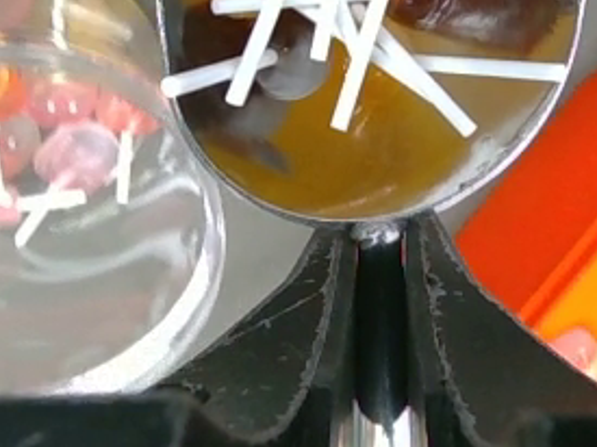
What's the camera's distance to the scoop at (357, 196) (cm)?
12.9 cm

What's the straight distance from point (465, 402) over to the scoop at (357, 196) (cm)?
5.4 cm

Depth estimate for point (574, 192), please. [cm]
28.9 cm

